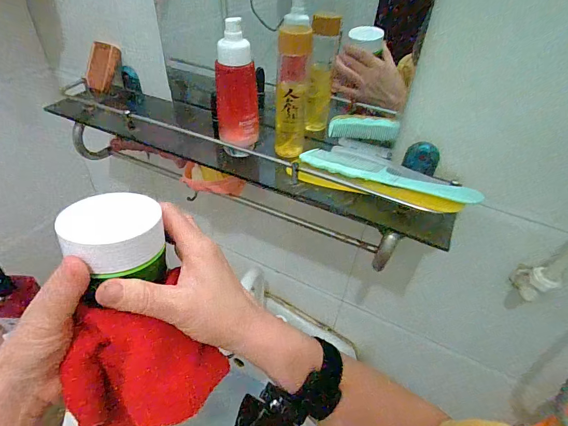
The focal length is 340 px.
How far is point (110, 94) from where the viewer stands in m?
0.576

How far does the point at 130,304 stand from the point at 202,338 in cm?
6.0

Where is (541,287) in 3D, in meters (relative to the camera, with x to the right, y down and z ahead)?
(0.312, 0.091, 0.417)

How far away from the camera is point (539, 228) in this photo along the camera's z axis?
1.366ft

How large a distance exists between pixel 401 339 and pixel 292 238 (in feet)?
0.925

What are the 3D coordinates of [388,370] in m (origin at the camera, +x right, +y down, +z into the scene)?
(0.212, 0.318, 0.694)

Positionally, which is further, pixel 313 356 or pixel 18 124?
pixel 18 124

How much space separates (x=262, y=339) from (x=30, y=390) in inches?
6.49

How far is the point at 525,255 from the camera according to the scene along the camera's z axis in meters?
0.443

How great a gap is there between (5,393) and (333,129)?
17.56 inches

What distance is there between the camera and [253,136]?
42.5 centimetres

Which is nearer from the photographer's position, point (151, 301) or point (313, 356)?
point (151, 301)

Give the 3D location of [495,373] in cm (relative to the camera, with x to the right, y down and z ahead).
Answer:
(36.0, 27.4, 58.5)

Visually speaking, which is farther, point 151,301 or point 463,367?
point 463,367

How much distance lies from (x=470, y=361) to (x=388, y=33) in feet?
2.003

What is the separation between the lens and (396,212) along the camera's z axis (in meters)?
0.374

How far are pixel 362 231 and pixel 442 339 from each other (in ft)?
0.840

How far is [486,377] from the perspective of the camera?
0.596 meters

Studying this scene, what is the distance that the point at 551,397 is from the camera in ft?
1.757

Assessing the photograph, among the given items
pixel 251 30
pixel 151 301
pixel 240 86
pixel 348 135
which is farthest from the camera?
pixel 251 30

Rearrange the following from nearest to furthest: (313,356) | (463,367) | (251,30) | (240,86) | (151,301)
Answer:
(151,301), (313,356), (240,86), (251,30), (463,367)

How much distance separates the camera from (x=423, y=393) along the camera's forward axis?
665mm

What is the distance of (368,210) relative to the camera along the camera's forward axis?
387 millimetres
